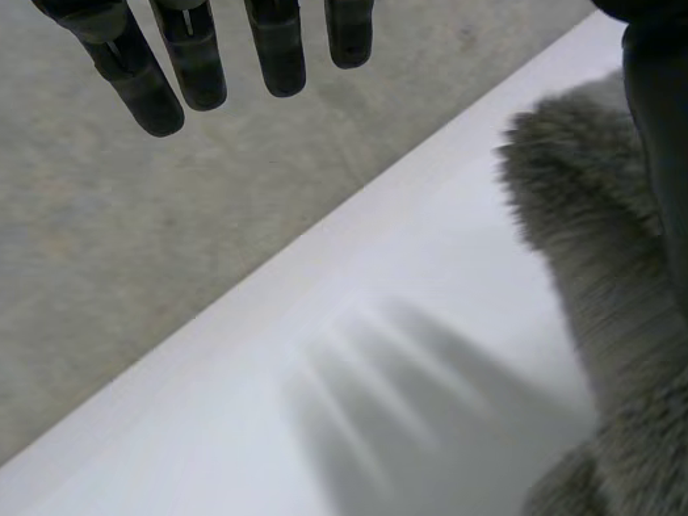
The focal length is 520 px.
pixel [485, 63] z distance from camera:
25 in
estimated depth of pixel [478, 7]:
25 in
sensor-to-pixel [151, 510] distance:
13 in
pixel [160, 445] depth value:
15 in
Euclidean distance pixel [160, 445] to pixel [305, 309]:
6 in
